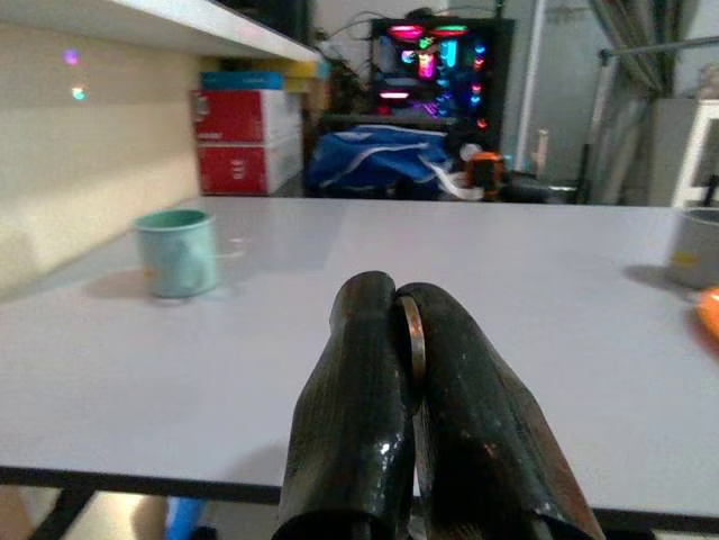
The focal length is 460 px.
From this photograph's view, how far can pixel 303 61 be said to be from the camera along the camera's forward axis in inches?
40.82

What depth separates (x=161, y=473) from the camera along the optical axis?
0.891 feet

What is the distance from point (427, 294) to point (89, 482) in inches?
10.93

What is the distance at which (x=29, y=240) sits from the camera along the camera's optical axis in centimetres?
53.0

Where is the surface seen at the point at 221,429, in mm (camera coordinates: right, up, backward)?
(-91, -111, -307)

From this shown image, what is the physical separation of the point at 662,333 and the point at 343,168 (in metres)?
0.70

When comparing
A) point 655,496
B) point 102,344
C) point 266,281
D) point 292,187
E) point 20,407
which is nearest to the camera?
point 655,496

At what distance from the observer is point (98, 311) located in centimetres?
45.8

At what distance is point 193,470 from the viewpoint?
27.4 centimetres

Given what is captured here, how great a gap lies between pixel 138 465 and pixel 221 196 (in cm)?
74.9

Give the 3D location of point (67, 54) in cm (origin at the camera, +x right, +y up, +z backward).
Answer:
(-37.0, 27.0, -58.2)

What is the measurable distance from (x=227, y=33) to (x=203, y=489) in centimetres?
58.8

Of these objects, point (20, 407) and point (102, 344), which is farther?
point (102, 344)

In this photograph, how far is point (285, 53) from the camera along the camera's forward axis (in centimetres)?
91.7

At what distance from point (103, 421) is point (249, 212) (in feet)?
1.81

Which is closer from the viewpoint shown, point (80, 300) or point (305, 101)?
point (80, 300)

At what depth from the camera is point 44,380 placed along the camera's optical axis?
35.2cm

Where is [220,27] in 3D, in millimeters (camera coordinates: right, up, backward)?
(-180, 316, -602)

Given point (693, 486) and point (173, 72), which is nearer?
point (693, 486)

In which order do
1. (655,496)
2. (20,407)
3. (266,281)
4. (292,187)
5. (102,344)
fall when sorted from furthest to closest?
(292,187) → (266,281) → (102,344) → (20,407) → (655,496)

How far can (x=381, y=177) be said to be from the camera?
978mm

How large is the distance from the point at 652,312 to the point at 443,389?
488 mm

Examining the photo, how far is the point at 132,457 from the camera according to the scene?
283mm
